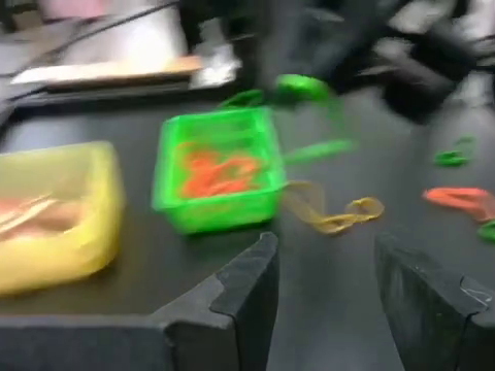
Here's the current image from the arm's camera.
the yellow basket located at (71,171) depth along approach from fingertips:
9.5 in
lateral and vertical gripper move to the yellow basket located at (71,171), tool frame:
left 9.9 in and down 1.9 in
